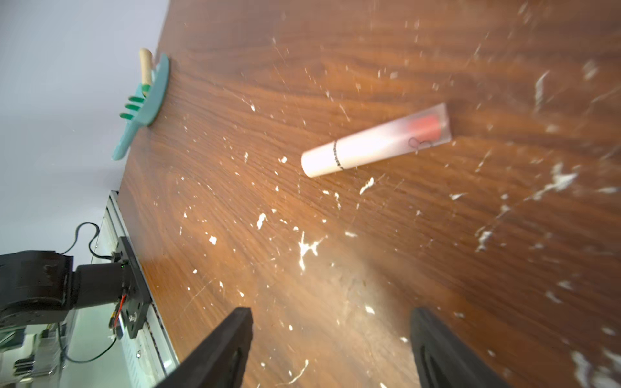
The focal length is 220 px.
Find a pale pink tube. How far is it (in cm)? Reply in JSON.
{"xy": [373, 145], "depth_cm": 13.0}
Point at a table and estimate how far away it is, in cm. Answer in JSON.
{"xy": [335, 252], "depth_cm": 15.2}
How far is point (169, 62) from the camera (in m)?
0.431
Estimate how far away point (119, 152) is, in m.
0.418
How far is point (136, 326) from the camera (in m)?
0.330
